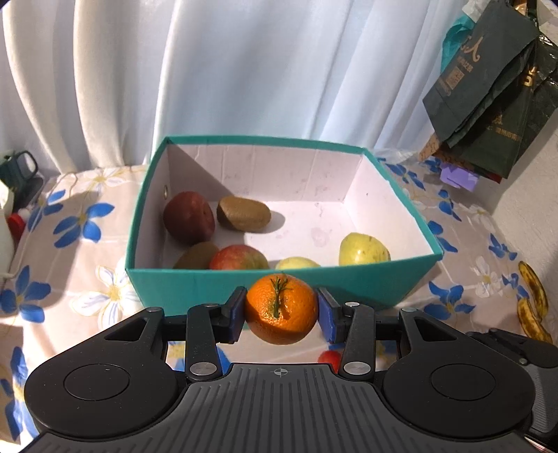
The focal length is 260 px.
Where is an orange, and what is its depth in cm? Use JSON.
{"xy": [281, 305], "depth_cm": 11.7}
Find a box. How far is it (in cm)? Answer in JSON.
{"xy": [322, 191], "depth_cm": 40.6}
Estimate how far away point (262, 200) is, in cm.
39.5
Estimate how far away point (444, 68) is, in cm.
40.7
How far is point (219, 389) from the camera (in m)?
0.054
